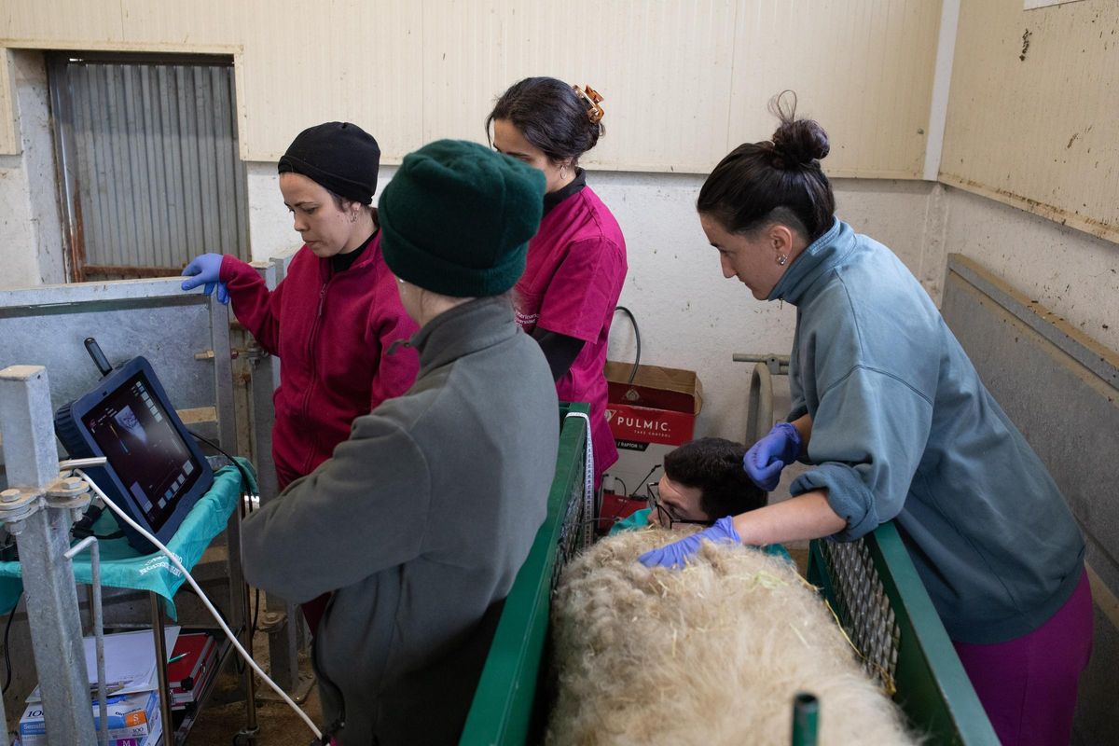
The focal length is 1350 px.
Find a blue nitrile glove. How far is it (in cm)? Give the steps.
Location: (690, 545)
Edge pixels: (642, 564), (733, 527)
Size in the image = sqrt((733 - 642)^2 + (564 - 527)^2) = 98 px
Actual size: about 15.1 cm
Depth = focal length * actual size / size in the image = 1350 * 15.1 / 98 = 208.0 cm
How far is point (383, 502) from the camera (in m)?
1.827
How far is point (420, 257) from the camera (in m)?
1.917
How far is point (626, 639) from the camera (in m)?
1.955
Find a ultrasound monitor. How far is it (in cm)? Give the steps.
Location: (138, 449)
Edge pixels: (100, 382), (178, 526)
Size in the image = sqrt((178 - 100)^2 + (526 - 382)^2) = 164 px
Actual size: about 30.9 cm
Depth = focal length * actual size / size in the image = 1350 * 30.9 / 164 = 254.4 cm
